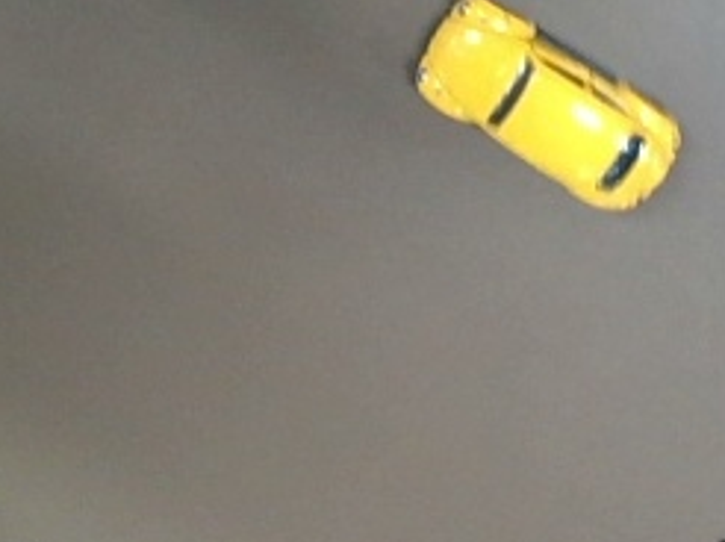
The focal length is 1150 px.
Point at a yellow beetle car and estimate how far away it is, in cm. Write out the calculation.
Pixel: (490, 72)
Endpoints: (433, 33), (662, 178)
Size in pixels = √((662 - 433)² + (178 - 33)²) = 271 px
Real size ≈ 10.4 cm
Distance = focal length · real size / size in pixels = 1150 · 10.4 / 271 = 44.1 cm
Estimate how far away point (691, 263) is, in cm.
46.8
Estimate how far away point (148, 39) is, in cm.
47.2
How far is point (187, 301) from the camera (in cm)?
49.8
